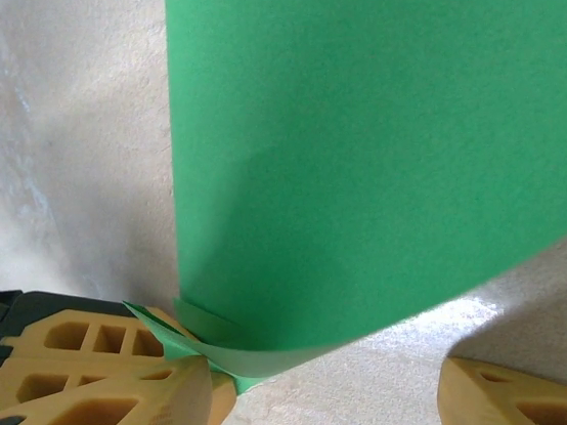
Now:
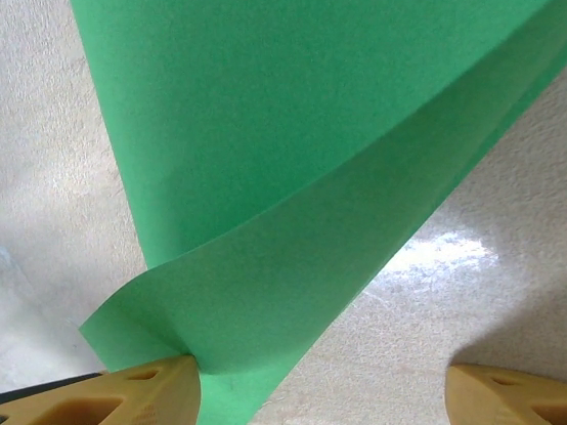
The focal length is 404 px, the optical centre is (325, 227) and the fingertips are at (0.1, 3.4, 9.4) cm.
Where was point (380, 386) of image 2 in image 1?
[373, 375]
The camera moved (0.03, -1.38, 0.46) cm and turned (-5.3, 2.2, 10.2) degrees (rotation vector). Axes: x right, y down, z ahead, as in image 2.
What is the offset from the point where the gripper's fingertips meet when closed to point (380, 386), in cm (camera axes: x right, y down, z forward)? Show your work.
Match in image 1: (373, 375)
Lens distortion: small
With the camera's turn undone = (373, 375) rotated by (5.3, -2.2, -10.2) degrees = (378, 324)
Parallax in y = 324 − 386 = -62 px
Pixels from centre = 324 − 227 = 97 px
Depth = (focal length × move down − pixels from centre × move ahead) ÷ parallax = (404 × (-1.38) − 97 × 0.46) ÷ (-62) = (-557.52 − 44.62) ÷ (-62) = -602.14 ÷ (-62) = 9.7 cm
Right of the camera = (x − centre x) × depth ÷ focal length = (380 − 325) × 9.7 ÷ 404 = 1.3 cm
Down from the camera = (y − centre y) × depth ÷ focal length = (386 − 227) × 9.7 ÷ 404 = 3.8 cm
From the fingertips = (right, down, depth) − fingertips = (1.3, 3.8, 9.7) − (0.1, 3.4, 9.4) = (1.2, 0.4, 0.3) cm
Would closing now pinch that exact spot? yes
